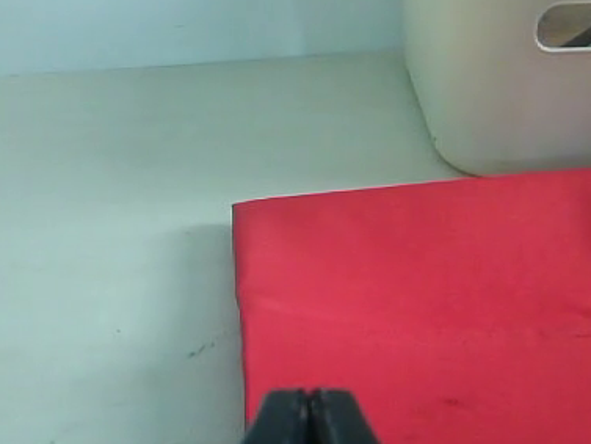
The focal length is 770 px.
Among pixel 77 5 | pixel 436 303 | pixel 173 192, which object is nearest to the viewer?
pixel 436 303

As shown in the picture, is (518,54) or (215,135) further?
(215,135)

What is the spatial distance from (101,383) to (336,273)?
0.411 feet

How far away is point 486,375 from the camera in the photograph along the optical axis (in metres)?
0.34

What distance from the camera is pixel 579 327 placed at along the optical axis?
14.28 inches

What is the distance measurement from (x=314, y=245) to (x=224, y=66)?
28.5cm

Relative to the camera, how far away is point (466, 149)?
0.48 metres

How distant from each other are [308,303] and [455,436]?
0.315 ft

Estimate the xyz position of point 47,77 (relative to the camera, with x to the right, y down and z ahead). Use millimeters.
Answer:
(-201, -117, 637)

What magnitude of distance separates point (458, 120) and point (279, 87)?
0.18m

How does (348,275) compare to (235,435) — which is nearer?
(235,435)

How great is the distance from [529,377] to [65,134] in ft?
1.21

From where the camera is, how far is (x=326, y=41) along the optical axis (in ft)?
2.13

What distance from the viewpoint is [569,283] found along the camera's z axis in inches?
15.19

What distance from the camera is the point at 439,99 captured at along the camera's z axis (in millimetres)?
490

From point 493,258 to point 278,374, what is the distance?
139 millimetres

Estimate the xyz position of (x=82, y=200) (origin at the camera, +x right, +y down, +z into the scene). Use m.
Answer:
(-0.133, -0.014, 0.484)

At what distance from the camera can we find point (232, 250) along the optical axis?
1.434 ft

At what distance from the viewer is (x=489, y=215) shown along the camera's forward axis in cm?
42.5

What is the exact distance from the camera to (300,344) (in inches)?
13.63

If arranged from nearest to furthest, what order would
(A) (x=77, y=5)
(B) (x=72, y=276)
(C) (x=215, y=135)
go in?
(B) (x=72, y=276)
(C) (x=215, y=135)
(A) (x=77, y=5)

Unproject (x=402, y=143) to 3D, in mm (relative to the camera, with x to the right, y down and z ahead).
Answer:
(73, -54, 529)

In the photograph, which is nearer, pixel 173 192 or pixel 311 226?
pixel 311 226
